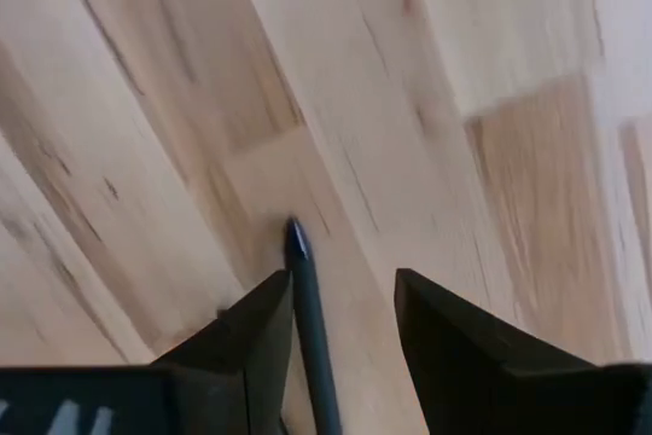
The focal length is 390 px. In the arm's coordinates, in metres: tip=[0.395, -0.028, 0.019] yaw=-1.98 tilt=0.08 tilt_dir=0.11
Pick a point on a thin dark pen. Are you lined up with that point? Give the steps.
Thin dark pen: at (307, 307)
Spot straight below the gripper: (343, 250)
Error right in the picture ≈ -0.012 m
Error up in the picture ≈ -0.020 m
Picture right, in the arm's axes = (cos(yaw), sin(yaw)) = (cos(-1.98), sin(-1.98)) = (-0.398, -0.917)
Picture up, in the arm's axes = (-sin(yaw), cos(yaw)) = (0.917, -0.398)
Move = error right × picture right + error up × picture up = -0.012 × (-0.398, -0.917) + (-0.020) × (0.917, -0.398) = (-0.014, 0.019) m
Goal = tip + move = (0.395, -0.028) + (-0.014, 0.019) = (0.381, -0.009) m
Distance to move = √((-0.014)² + 0.019²) = 0.024 m
Lined up (within 0.02 m)? 0.024 ≥ 0.02, so no
